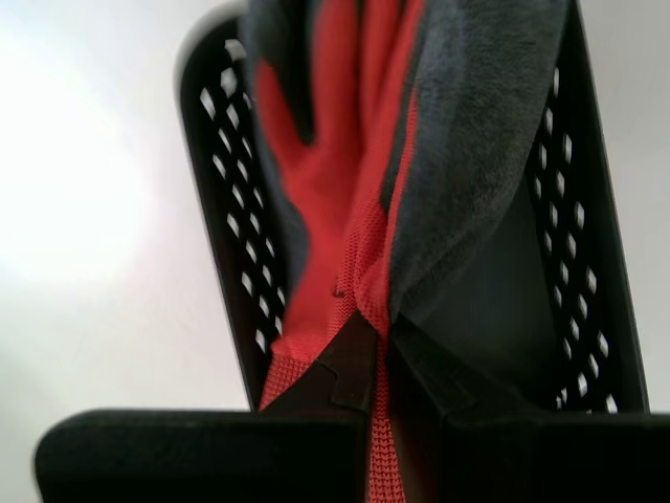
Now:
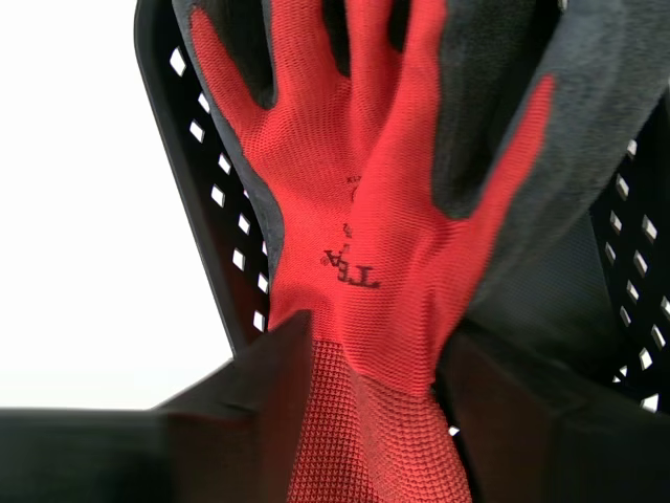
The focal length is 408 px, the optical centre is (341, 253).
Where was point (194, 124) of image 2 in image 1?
[218, 157]
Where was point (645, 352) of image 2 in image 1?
[581, 375]
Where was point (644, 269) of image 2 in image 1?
[585, 310]
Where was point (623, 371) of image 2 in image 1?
[563, 392]
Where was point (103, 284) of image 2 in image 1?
[84, 294]
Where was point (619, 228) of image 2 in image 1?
[566, 276]
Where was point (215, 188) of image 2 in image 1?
[232, 215]
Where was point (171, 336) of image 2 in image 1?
[152, 350]
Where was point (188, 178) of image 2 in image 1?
[213, 206]
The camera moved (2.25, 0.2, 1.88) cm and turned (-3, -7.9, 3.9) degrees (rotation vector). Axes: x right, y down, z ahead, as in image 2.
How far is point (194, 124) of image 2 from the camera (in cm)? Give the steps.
In image 1: (218, 157)
Lens distortion: small
Corrected for the turn = (218, 157) rotated by (3, 7.9, -3.9) degrees = (269, 144)
Parallax in x = 269 − 194 = 75 px
Pixels from centre = 269 − 341 = -72 px
Depth = (focal length × move right − pixels from centre × move ahead) / parallax = (408 × 2.25 − (-72) × 1.88) / 75 = (918 − (-135.36)) / 75 = 1053.36 / 75 = 14.0 cm
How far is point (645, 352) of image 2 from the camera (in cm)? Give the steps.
In image 1: (581, 375)
Lens distortion: small
Corrected for the turn = (581, 375) rotated by (3, 7.9, -3.9) degrees = (668, 343)
Parallax in x = 668 − 645 = 23 px
Pixels from centre = 668 − 341 = 327 px
Depth = (focal length × move right − pixels from centre × move ahead) / parallax = (408 × 2.25 − 327 × 1.88) / 23 = (918 − 614.76) / 23 = 303.24 / 23 = 13.2 cm
